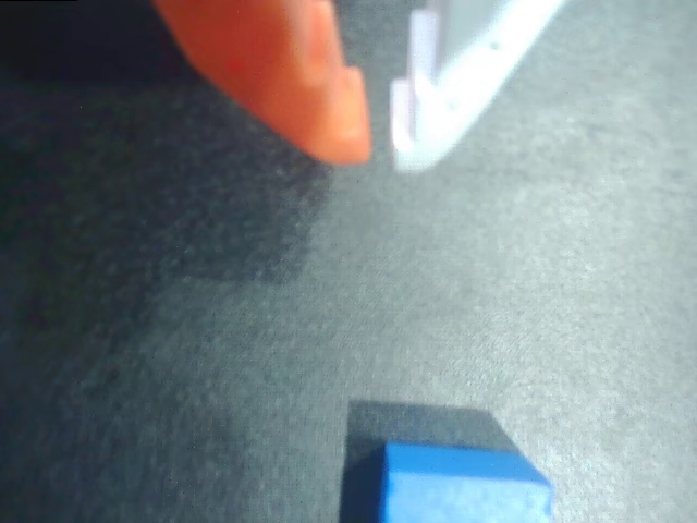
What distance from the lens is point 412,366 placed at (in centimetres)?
14.2

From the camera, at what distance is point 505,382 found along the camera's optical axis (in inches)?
5.66

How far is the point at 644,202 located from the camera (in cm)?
14.6

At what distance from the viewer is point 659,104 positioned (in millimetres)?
145

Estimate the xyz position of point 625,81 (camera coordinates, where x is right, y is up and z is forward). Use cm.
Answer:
(5.2, 3.7, 14.5)

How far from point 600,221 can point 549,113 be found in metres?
0.024

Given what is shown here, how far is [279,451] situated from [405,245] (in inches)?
1.88

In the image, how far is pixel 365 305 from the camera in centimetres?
14.1

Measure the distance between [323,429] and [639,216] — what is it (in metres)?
0.078

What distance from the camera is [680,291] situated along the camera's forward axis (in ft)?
0.480

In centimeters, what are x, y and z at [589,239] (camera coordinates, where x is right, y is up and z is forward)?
(4.4, 0.4, 14.5)

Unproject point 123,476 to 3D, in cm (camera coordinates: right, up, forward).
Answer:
(-4.9, -4.3, 13.6)

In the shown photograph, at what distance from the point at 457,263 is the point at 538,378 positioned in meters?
0.029

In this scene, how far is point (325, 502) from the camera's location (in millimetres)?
142

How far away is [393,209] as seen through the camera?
14.1cm

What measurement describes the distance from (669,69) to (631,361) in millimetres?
62

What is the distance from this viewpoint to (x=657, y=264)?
5.74 inches

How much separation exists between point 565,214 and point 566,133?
16 millimetres
